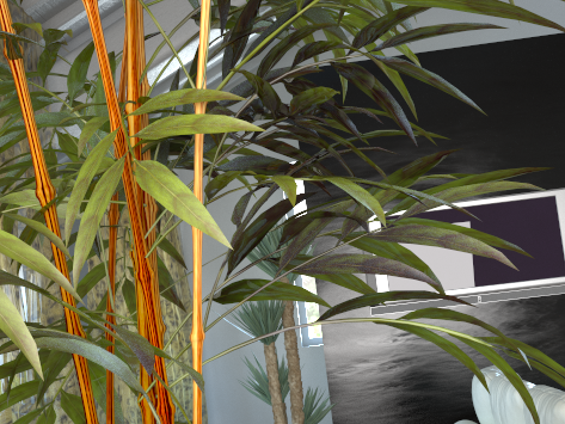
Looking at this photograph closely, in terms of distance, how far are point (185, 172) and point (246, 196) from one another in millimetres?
7451

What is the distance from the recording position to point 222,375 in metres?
8.31

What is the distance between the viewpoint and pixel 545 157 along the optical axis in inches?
261

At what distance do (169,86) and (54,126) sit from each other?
647cm

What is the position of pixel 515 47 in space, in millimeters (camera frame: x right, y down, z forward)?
(1462, -1036, 6706)

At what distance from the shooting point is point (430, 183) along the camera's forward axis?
262 inches

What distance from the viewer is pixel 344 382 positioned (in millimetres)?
6585

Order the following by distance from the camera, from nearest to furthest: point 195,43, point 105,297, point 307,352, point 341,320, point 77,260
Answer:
point 77,260 → point 341,320 → point 105,297 → point 195,43 → point 307,352

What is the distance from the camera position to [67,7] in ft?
17.9

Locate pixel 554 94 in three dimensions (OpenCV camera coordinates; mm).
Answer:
(1695, -730, 6659)

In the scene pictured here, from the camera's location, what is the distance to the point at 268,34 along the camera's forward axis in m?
1.10

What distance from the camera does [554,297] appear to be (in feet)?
21.5

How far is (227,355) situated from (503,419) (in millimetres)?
5670

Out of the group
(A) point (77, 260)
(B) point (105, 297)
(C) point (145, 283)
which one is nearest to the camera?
(A) point (77, 260)

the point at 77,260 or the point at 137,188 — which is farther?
the point at 137,188

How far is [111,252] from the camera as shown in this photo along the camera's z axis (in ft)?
3.98

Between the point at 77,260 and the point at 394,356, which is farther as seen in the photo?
the point at 394,356

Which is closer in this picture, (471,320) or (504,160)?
(471,320)

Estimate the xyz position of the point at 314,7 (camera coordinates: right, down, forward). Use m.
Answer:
(0.03, -0.22, 1.14)

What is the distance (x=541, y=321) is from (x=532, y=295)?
17cm

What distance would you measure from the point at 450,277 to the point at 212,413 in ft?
8.62

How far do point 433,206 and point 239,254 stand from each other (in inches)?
8.8

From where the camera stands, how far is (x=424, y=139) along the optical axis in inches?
263
